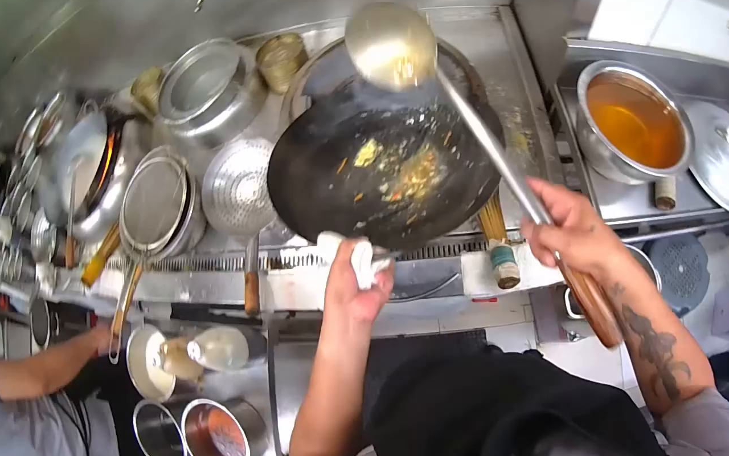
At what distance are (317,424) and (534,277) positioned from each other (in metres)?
0.49

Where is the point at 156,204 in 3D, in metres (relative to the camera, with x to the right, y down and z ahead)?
(-0.576, -0.054, 0.845)

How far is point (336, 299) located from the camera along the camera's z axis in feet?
1.42

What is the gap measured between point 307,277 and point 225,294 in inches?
8.72

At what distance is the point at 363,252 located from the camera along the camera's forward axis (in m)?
0.45

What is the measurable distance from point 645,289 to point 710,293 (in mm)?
1696

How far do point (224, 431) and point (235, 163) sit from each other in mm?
664

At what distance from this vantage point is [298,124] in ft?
2.33

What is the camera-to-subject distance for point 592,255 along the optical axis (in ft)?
0.93

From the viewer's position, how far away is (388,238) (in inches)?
23.82

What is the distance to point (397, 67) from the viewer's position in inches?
18.52

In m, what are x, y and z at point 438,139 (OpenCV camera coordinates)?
(0.152, -0.185, 0.710)

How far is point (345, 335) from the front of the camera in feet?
1.39

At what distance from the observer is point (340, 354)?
0.42 meters

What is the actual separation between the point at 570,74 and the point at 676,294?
0.85 m

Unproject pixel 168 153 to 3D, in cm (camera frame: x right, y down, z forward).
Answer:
(-53.7, -18.7, 83.0)

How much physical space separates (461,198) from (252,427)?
0.67 metres

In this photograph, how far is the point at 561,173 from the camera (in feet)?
2.39
